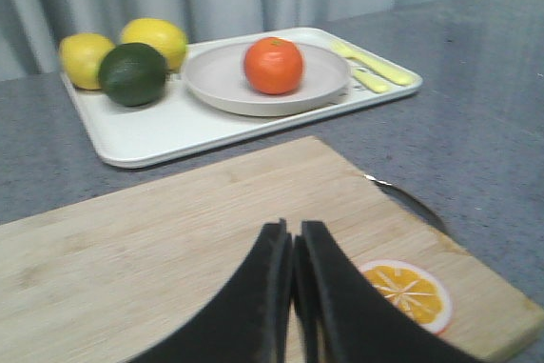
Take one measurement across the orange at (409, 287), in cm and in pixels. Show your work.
Physical span ≈ 5.4 cm
Edges: (374, 261), (450, 318)
Apparent span = √((450 - 374)² + (318 - 261)²) = 95 px
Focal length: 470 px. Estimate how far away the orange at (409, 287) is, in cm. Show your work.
Depth = focal length × physical span / apparent span = 470 × 5.4 / 95 = 26.7 cm
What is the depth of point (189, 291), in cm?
28.0
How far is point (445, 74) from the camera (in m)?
0.617
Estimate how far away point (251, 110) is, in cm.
47.8
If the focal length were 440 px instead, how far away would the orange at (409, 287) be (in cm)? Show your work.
Depth = focal length × physical span / apparent span = 440 × 5.4 / 95 = 25.0 cm
